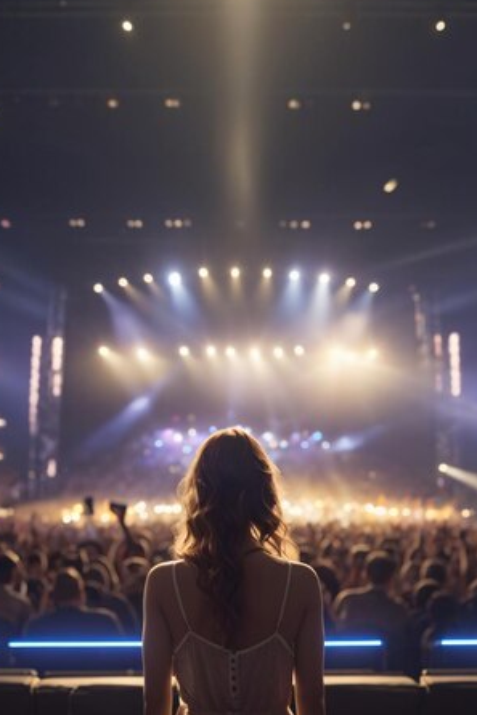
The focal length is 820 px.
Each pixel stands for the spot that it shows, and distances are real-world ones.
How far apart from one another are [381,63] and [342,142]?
8.48ft

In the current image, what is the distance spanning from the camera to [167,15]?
11221 mm

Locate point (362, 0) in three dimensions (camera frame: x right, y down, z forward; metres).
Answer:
(1.60, -4.60, 10.74)

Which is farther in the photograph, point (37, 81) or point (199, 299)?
point (199, 299)

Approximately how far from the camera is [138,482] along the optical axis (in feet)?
93.6

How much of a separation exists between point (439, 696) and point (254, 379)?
26.6 m

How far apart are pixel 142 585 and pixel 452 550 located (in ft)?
18.3

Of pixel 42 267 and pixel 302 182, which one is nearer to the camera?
pixel 302 182

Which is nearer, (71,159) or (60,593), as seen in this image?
(60,593)

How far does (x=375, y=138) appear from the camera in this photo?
15156mm

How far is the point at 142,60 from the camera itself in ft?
41.6

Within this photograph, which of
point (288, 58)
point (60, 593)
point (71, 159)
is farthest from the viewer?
point (71, 159)

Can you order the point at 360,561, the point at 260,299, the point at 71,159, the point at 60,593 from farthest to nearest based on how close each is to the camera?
the point at 260,299
the point at 71,159
the point at 360,561
the point at 60,593

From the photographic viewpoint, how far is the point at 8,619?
572cm

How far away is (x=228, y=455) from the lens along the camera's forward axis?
8.12 feet

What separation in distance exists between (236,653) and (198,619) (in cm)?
14

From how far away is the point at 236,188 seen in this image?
652 inches

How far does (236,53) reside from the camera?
1234 centimetres

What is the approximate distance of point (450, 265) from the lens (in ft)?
71.9

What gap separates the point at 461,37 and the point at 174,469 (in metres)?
19.6

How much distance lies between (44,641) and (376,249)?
17.9 meters

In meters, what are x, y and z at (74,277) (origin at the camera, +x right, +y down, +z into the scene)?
(-4.58, -2.24, 23.06)

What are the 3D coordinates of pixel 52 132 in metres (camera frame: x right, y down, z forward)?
(-3.38, -4.07, 15.01)
